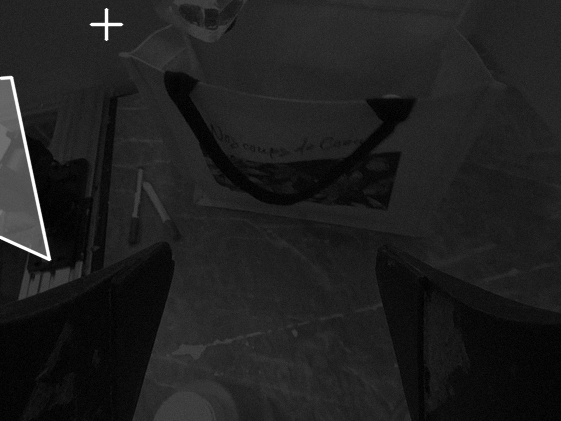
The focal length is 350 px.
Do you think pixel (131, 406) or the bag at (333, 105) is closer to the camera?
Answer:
Pixel (131, 406)
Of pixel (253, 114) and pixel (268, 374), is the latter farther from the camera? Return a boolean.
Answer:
True
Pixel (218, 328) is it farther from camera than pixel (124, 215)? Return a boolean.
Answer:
False
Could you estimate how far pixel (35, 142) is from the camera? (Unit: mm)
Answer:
456 millimetres
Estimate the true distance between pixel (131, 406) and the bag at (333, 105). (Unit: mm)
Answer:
231 millimetres
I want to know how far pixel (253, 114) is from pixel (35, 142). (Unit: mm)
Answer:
344 millimetres
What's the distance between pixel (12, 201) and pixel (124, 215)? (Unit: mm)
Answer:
140 millimetres
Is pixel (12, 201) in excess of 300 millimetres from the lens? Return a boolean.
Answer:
True
